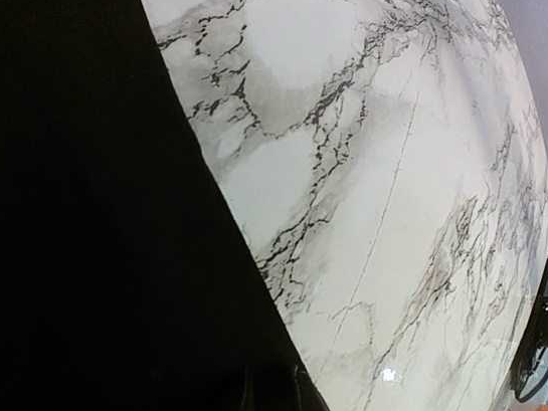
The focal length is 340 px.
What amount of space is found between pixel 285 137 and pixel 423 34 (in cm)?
13.0

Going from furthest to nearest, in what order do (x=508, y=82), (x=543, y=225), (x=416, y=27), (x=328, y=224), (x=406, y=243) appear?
(x=543, y=225)
(x=508, y=82)
(x=416, y=27)
(x=406, y=243)
(x=328, y=224)

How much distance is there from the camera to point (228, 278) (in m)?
0.09

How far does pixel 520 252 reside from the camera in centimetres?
26.2

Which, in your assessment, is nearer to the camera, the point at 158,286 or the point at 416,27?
the point at 158,286

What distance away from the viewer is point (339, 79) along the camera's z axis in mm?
124

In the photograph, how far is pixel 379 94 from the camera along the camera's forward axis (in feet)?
0.45

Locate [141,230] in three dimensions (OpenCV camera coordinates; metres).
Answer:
(-0.032, 0.006, 0.079)

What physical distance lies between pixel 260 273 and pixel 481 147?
0.630 ft

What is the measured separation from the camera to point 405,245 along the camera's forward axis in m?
0.14

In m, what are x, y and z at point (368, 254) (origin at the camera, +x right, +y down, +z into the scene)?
(0.037, 0.019, 0.129)

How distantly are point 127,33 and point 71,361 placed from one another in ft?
0.28

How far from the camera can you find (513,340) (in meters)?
0.26

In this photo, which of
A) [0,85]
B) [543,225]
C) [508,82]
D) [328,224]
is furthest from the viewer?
[543,225]

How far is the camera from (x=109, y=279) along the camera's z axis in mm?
73

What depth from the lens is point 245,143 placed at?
0.10 m

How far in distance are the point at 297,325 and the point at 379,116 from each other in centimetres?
9.1

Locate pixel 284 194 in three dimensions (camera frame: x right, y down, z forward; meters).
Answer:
(0.003, -0.003, 0.107)

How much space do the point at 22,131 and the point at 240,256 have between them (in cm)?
6.7

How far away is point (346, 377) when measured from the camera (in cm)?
12.1

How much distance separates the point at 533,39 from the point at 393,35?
14.00 inches

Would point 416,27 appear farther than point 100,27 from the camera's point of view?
Yes
